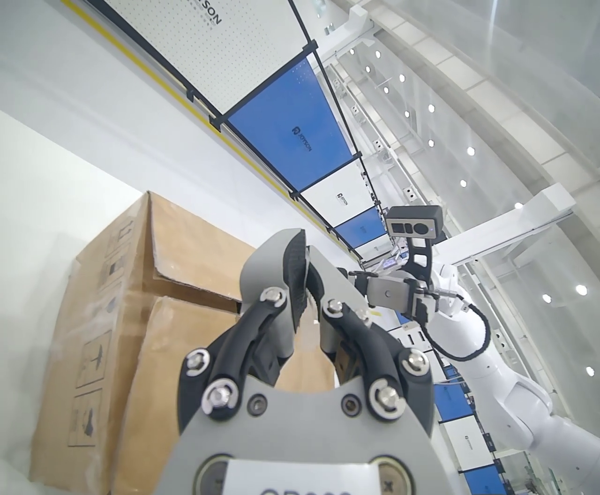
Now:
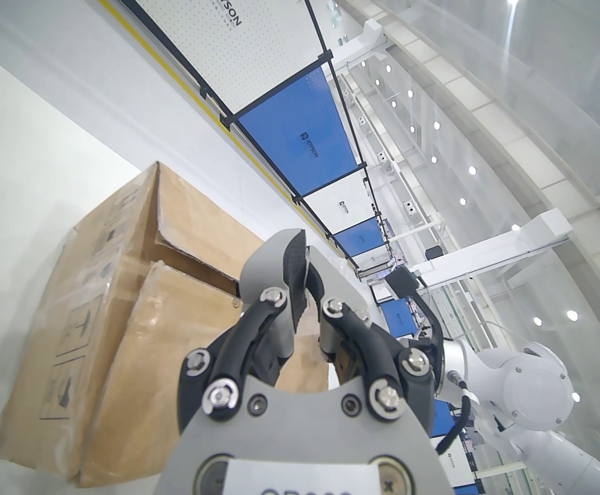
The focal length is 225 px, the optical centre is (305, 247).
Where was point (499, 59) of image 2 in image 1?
[489, 35]
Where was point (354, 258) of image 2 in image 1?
[357, 249]
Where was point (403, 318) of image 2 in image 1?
hidden
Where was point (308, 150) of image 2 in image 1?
[301, 145]
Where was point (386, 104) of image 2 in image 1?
[379, 91]
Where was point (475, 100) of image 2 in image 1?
[468, 79]
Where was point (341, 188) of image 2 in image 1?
[338, 180]
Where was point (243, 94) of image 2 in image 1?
[231, 93]
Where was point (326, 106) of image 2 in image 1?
[315, 98]
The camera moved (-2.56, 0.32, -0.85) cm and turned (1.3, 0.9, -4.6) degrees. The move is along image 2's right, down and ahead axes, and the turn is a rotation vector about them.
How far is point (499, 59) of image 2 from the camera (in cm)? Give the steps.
In image 1: (489, 35)
Lens distortion: too large to triangulate
Depth ≈ 436.6 cm
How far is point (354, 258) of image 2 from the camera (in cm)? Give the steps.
In image 1: (357, 249)
Lens distortion: small
Without the rotation = (357, 249) rotated by (-1.3, -0.9, 4.6) degrees = (353, 258)
Shift in x = 353 - 354 = -1 px, too small to triangulate
Depth ≈ 592.7 cm
